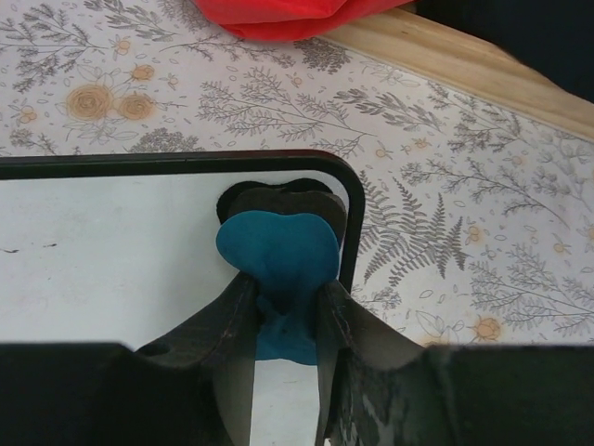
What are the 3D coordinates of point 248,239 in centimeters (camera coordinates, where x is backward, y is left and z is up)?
(-11.8, 1.4, -0.5)

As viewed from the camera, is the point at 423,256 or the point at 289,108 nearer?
the point at 423,256

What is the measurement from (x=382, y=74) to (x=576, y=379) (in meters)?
0.411

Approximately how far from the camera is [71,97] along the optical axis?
0.353m

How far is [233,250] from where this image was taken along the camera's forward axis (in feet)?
0.395

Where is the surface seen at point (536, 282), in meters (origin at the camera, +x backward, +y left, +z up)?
(-0.340, -0.202, -0.051)

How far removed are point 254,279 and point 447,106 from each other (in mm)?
345

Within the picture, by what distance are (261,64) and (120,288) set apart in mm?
307

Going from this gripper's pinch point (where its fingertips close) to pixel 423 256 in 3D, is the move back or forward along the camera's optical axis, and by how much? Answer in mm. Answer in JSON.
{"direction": "forward", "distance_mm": 187}

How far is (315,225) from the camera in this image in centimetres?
11.4

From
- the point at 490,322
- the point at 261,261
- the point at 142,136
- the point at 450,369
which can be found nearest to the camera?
the point at 450,369

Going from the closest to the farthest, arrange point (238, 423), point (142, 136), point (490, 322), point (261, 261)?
point (238, 423)
point (261, 261)
point (490, 322)
point (142, 136)

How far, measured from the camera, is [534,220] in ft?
1.192

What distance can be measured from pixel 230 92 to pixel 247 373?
1.047 feet

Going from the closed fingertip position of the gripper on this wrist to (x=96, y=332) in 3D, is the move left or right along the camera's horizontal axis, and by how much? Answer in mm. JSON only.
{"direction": "left", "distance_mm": 71}

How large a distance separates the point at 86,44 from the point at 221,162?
340mm

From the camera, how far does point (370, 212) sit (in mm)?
346

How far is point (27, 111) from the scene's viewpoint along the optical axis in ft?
1.124

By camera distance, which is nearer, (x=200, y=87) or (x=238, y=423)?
(x=238, y=423)

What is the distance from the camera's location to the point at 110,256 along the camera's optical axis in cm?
13.9

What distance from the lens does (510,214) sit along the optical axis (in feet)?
1.190

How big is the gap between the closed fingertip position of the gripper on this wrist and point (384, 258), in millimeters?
198

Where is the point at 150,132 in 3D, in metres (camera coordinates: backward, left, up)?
(-0.349, 0.128, 0.079)

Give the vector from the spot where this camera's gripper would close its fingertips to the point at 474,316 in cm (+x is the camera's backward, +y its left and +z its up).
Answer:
(-17.4, -14.6, -5.6)

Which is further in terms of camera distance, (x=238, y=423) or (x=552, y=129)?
(x=552, y=129)

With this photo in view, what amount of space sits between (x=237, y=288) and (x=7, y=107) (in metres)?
0.346

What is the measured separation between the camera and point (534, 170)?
0.384 m
